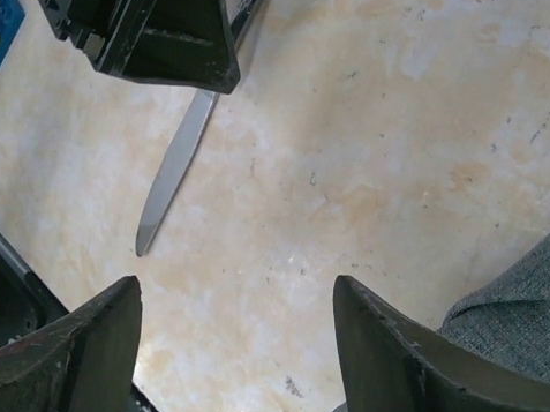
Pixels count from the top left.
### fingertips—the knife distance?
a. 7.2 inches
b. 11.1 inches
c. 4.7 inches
a.

